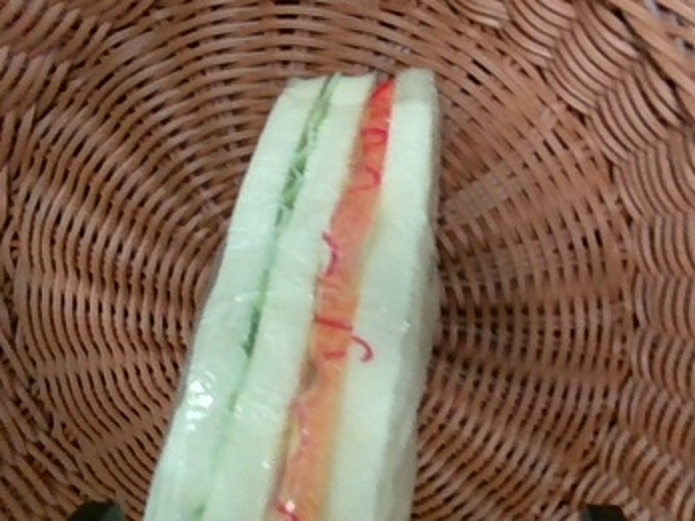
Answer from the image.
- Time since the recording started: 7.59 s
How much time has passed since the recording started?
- 7.59 s have passed since the recording started.
- How far away does the sandwich near column 297, row 417 sit from the point where this was shot?
- 6.7 in.
- Tell me how far it is between the sandwich near column 297, row 417 and pixel column 661, row 331.
- 4.9 in.
- What's the camera depth reading for pixel column 289, row 153?
- 8.2 in.
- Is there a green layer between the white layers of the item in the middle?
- Yes, a thin green layer runs between two of the white layers.
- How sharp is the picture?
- The picture is a little soft and grainy, with fine details slightly blurred.
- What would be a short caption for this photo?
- Wrapped sandwich in a wicker basket
